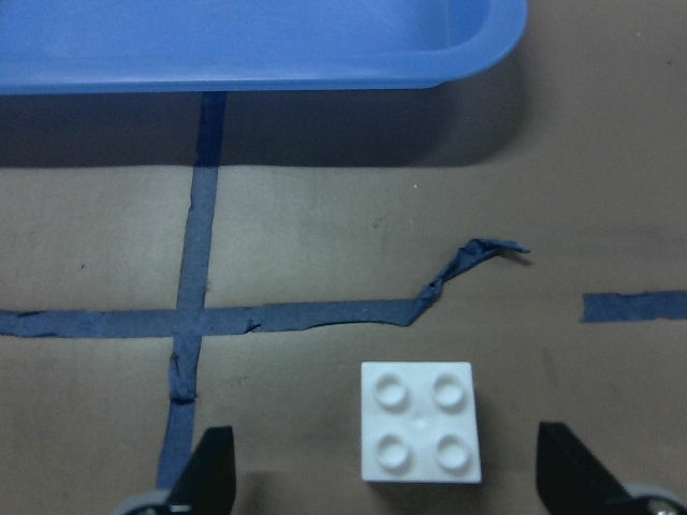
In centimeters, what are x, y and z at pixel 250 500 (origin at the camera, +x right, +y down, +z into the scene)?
(-2.9, 7.4, 15.3)

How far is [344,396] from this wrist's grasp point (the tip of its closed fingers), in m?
0.02

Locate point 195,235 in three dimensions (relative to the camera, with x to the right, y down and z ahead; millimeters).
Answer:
(-57, -8, 190)

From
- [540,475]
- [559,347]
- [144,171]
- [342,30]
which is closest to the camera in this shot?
[540,475]

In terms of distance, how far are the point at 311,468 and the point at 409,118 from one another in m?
0.14

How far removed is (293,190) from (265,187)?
0.01m

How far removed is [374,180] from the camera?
195 millimetres

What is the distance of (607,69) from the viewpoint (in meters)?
0.21

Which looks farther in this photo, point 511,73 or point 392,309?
point 511,73

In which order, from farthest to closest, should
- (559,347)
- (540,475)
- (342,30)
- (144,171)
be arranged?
(342,30) → (144,171) → (559,347) → (540,475)

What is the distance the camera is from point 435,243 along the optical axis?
183 mm

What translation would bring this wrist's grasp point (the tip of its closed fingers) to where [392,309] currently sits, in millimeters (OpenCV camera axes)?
(4, -39, 14)

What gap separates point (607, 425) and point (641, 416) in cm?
1.1

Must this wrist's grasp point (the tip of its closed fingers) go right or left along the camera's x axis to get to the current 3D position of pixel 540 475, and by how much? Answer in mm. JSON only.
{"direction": "right", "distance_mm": 44}

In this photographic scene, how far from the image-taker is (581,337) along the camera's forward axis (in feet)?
0.55

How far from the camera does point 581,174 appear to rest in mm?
192

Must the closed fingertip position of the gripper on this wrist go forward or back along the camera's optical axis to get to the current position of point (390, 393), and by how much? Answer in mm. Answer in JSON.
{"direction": "back", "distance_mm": 18}

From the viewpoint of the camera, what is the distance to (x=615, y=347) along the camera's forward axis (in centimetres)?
16.5

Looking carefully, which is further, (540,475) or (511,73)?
(511,73)

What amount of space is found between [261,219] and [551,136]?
0.12 meters

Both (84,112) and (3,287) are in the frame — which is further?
(84,112)

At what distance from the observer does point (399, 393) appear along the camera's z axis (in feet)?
0.46

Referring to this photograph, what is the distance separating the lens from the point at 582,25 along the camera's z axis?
222mm

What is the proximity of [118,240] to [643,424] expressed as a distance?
0.630 ft

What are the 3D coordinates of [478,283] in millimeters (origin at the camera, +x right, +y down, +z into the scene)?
(47, 9, 176)

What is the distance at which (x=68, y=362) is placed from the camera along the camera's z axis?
173 millimetres

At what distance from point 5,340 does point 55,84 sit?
0.09 m
